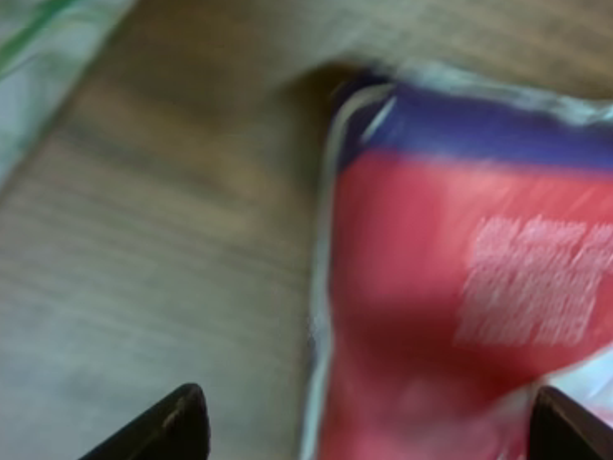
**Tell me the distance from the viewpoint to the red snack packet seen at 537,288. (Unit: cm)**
That's 10.2 cm.

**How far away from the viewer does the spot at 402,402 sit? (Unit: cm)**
Its depth is about 10.9 cm.

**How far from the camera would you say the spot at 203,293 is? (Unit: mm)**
That's 140 mm.

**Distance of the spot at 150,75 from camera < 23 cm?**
yes

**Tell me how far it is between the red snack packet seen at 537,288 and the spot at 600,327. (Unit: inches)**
I'd say 0.7 in.

